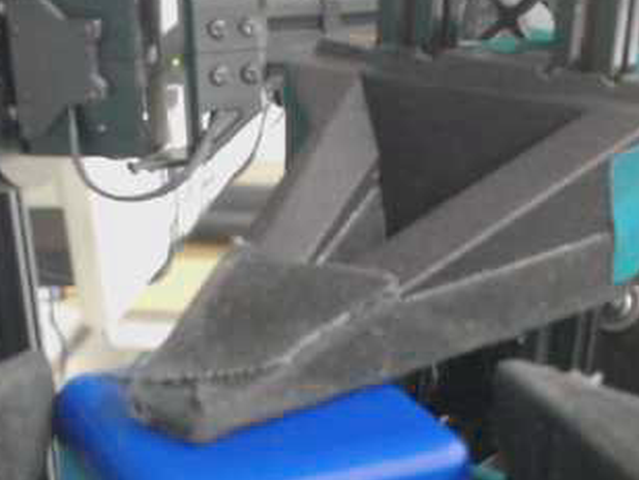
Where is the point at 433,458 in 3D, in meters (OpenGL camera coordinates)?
(0.012, -0.022, -0.138)

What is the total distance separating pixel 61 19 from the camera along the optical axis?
1.783 ft

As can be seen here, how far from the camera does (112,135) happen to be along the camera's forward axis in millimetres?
559

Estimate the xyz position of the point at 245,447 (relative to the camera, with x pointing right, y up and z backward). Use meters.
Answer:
(-0.008, -0.021, -0.137)

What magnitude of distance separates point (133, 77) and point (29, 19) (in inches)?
1.83

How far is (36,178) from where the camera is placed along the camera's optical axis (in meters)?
0.580

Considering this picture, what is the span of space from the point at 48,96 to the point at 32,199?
0.320 meters

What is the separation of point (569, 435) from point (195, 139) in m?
0.454

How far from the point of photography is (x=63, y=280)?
2.929ft

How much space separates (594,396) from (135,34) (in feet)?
1.425

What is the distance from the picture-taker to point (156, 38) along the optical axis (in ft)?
1.805

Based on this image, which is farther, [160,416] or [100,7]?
[100,7]

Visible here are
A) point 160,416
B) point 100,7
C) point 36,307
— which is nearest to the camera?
point 160,416

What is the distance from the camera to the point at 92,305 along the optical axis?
913 millimetres

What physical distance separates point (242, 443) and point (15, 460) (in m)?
0.023

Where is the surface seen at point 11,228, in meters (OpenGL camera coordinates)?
(-0.161, 0.006, -0.707)

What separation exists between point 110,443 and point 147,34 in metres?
0.426

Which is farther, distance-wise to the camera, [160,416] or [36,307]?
[36,307]

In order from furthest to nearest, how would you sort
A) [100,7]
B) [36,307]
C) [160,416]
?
[36,307] → [100,7] → [160,416]

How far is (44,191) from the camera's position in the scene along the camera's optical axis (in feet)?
2.869

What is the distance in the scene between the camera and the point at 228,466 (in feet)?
0.434

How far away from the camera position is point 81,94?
1.807 ft
